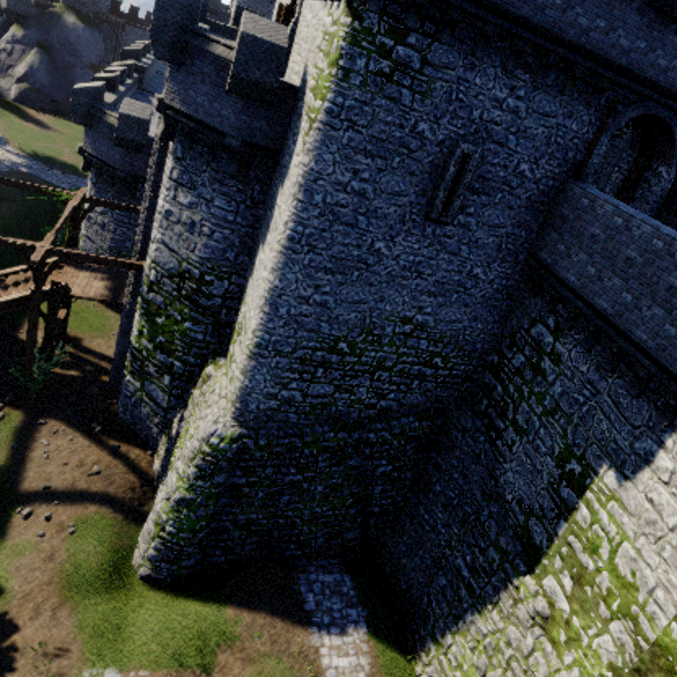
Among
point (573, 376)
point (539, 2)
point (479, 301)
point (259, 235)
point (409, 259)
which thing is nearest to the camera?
point (539, 2)

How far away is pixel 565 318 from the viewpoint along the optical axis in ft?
48.2

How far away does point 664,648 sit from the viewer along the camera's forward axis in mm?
11176

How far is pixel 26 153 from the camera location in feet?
157

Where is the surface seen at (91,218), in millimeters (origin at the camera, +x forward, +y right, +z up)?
(30730, -13684, 6969)

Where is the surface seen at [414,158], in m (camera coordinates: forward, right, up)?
(13.77, 2.12, 5.02)

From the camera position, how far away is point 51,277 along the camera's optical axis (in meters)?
24.0

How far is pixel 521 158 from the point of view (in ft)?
46.9

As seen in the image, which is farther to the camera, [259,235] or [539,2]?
[259,235]

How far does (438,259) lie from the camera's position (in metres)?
15.8

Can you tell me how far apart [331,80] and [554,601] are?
14873 mm

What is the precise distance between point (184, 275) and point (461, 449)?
38.8ft

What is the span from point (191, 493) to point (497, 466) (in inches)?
385

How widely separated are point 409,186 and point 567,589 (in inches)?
456

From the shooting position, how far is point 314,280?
50.5 feet

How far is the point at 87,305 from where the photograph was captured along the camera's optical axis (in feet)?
105

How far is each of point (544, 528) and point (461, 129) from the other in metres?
11.5

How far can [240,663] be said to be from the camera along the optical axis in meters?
17.3

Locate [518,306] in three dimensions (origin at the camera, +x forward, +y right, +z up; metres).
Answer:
(17.07, 6.15, 1.12)

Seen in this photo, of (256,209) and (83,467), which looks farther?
(83,467)

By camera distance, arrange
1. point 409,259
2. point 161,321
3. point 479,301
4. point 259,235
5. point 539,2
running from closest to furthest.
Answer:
point 539,2 → point 409,259 → point 479,301 → point 259,235 → point 161,321

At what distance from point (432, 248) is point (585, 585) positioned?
32.2 ft

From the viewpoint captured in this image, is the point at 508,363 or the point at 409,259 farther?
the point at 508,363
